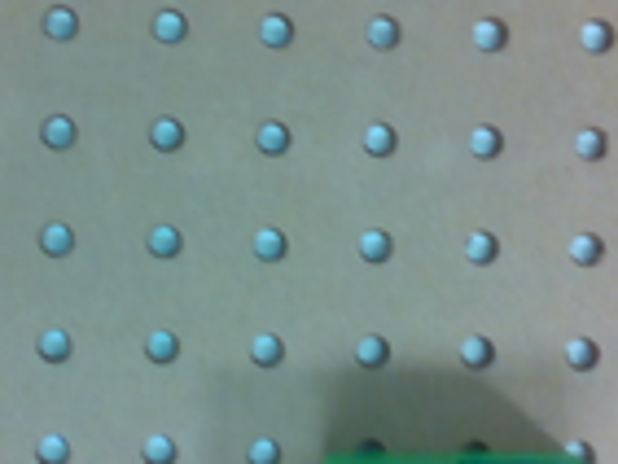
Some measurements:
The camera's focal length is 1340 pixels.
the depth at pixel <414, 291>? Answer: approximately 31cm
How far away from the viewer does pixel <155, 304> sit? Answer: approximately 30cm
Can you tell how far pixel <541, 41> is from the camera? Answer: approximately 31cm
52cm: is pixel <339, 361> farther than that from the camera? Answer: no
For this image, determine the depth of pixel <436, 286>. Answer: approximately 31cm
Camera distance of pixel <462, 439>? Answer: approximately 31cm
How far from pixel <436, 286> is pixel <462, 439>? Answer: approximately 4cm
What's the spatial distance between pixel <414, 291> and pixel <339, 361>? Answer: approximately 2cm
